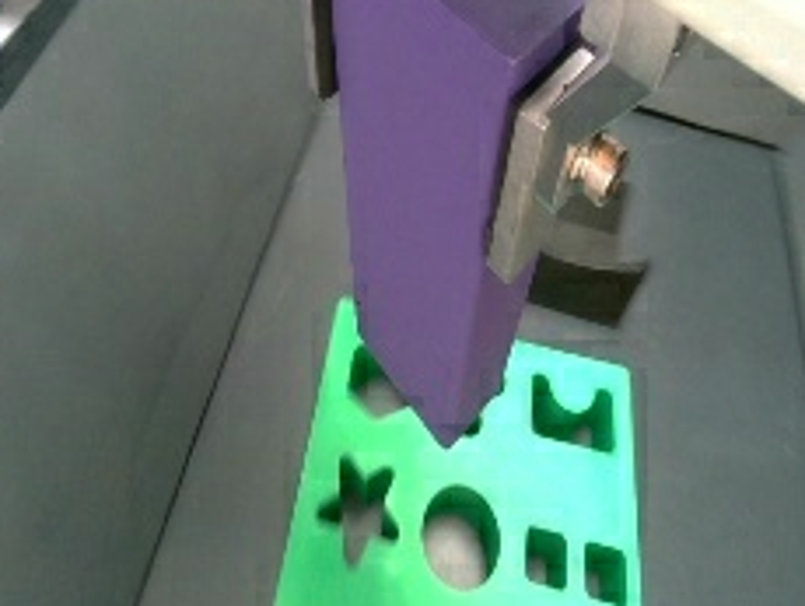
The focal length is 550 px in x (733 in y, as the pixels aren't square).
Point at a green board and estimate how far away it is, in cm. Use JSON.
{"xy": [547, 474], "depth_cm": 38.3}
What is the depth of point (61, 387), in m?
0.360
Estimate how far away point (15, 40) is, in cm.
41.1
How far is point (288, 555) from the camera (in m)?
0.352
